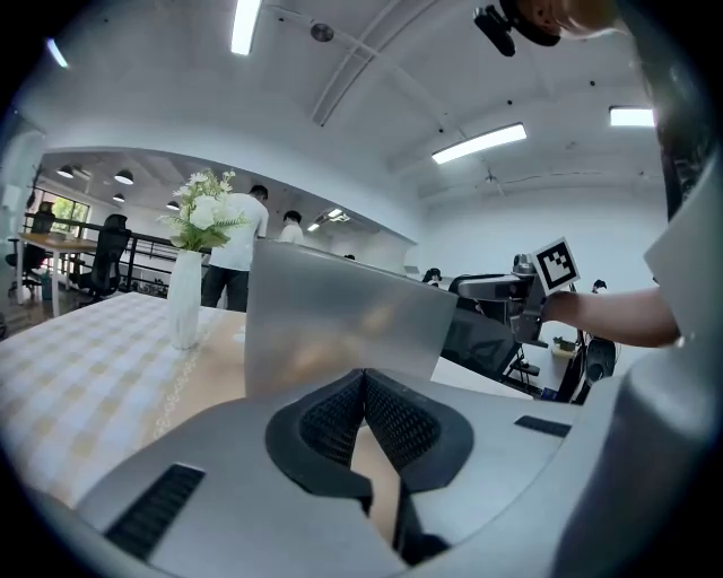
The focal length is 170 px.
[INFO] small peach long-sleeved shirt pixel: not in view
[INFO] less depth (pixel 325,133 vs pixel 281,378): pixel 281,378
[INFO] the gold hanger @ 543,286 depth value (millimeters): not found
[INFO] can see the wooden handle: no
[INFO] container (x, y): 338,321
